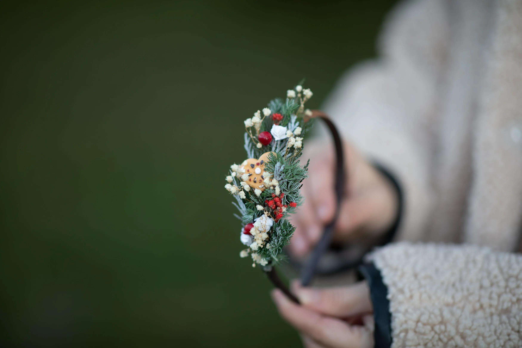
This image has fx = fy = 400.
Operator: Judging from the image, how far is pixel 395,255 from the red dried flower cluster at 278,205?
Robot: 5.3 inches
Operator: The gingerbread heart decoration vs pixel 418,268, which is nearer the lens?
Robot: The gingerbread heart decoration
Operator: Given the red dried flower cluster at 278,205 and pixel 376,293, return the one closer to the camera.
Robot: The red dried flower cluster at 278,205
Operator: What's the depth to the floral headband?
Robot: 10.9 inches
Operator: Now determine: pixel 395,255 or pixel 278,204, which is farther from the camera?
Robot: Pixel 395,255
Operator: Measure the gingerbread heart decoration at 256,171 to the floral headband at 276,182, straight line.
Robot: 0.6 inches
